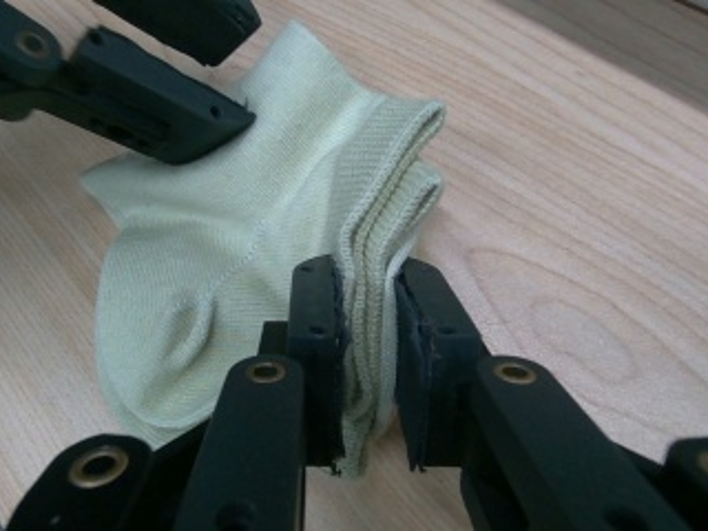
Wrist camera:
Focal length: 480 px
The image puts the folded cuff at (368, 332) at a depth of 0.087m.
Relative to the camera, the spot at (29, 361) sits at a depth of 0.129m.
Comparing the spot at (277, 217) with the spot at (503, 74), the object at greater depth is the spot at (503, 74).
Between the spot at (450, 113) and the spot at (129, 417), the one that lies farther from the camera is the spot at (450, 113).
Looking through the camera, the spot at (324, 142) is about 0.105m away.
